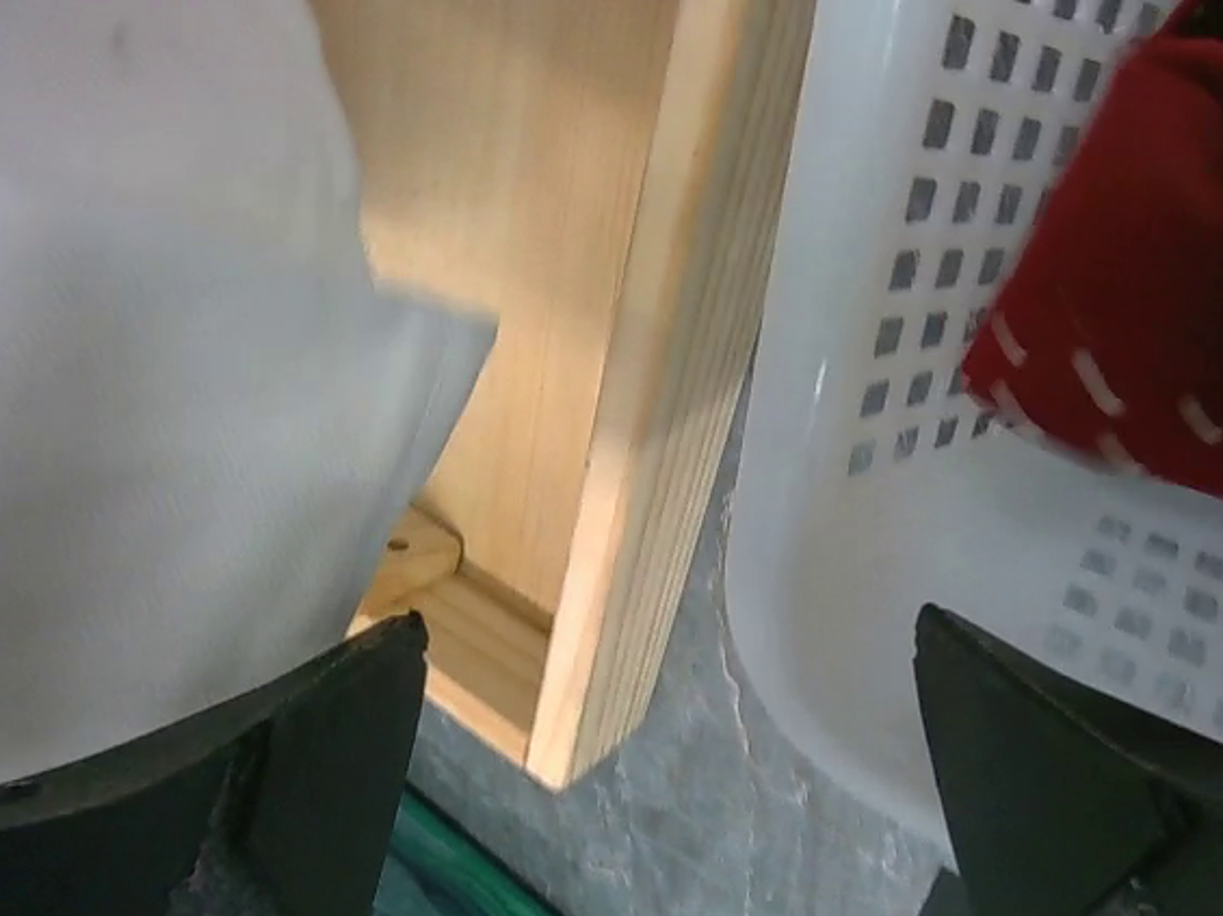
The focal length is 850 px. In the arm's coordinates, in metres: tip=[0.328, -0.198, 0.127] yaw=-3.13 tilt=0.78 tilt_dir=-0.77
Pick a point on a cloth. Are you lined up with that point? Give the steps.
Cloth: pixel (1169, 334)
Where the gripper would land, going straight down: (902, 474)
Offset right in the picture ≈ 0.064 m
Offset up in the picture ≈ 0.050 m
Picture right, in the arm's axes = (cos(yaw), sin(yaw)) = (cos(-3.13), sin(-3.13)) = (-1.000, -0.012)
Picture up, in the arm's axes = (-sin(yaw), cos(yaw)) = (0.012, -1.000)
Move = offset right × picture right + offset up × picture up = 0.064 × (-1.000, -0.012) + 0.050 × (0.012, -1.000) = (-0.063, -0.051) m
Goal = tip + move = (0.328, -0.198) + (-0.063, -0.051) = (0.265, -0.249) m
Distance to move = √((-0.063)² + (-0.051)²) = 0.081 m
Lined up (within 0.02 m)? 0.081 ≥ 0.02, so no
